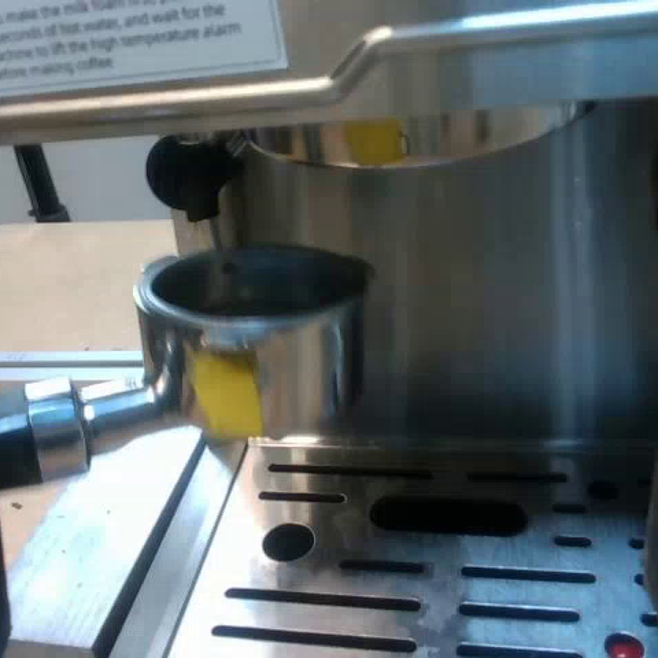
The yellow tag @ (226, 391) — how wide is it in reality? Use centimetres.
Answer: Something like 1.7 centimetres.
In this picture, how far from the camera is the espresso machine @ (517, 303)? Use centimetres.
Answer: I'd say 29.9 centimetres.
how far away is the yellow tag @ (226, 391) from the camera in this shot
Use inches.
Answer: Somewhere near 8.1 inches.
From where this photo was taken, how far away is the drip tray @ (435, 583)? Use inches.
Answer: Depth: 10.9 inches.
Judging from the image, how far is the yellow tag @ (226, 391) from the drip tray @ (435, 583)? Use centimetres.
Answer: It comes to 11.6 centimetres.
